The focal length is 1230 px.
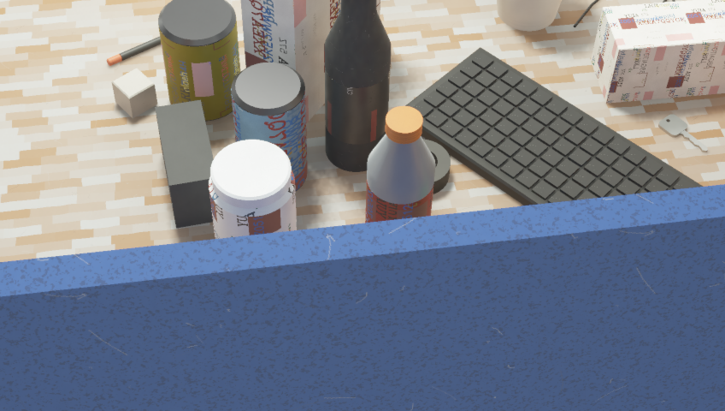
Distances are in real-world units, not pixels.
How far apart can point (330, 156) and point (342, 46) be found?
0.484 feet

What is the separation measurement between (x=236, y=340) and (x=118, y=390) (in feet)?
0.236

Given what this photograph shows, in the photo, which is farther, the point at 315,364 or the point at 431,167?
the point at 431,167

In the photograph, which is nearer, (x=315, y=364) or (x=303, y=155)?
(x=315, y=364)

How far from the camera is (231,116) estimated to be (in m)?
1.238

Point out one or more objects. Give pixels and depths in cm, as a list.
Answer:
- block (186, 161): 111.7 cm
- can (200, 53): 115.7 cm

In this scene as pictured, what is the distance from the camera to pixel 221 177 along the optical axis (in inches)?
40.60

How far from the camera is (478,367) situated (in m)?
0.680

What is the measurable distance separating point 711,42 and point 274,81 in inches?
17.24

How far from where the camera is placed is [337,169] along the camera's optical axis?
3.924ft

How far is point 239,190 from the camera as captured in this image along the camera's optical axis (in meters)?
1.023

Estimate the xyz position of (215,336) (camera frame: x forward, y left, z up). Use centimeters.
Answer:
(61.8, 7.4, -6.6)

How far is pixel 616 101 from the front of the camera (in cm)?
125.8

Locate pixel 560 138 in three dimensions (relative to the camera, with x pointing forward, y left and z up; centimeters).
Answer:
(120.8, -19.4, 6.6)

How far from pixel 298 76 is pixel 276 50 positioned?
0.201 ft

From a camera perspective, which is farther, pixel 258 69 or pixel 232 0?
pixel 232 0

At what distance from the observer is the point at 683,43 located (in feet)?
3.960

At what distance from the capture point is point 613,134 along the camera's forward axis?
3.979 ft
